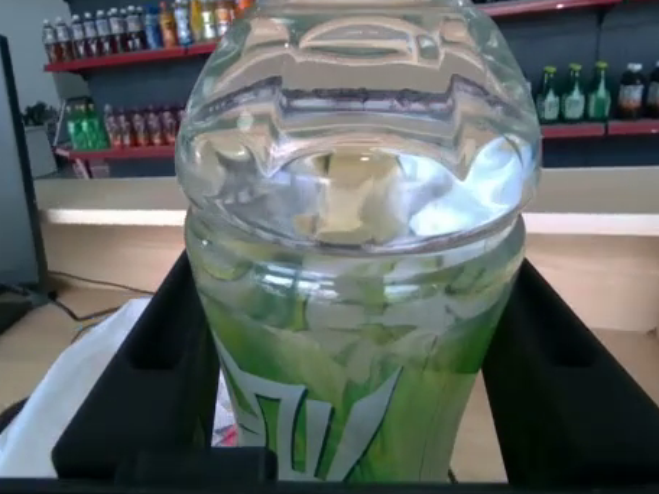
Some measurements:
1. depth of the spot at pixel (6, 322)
Around 0.66m
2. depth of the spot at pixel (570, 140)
Around 1.82m
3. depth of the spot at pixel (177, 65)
Around 2.06m
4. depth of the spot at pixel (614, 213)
Around 0.41m
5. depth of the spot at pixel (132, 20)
Around 1.89m
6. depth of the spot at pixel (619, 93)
Around 1.71m
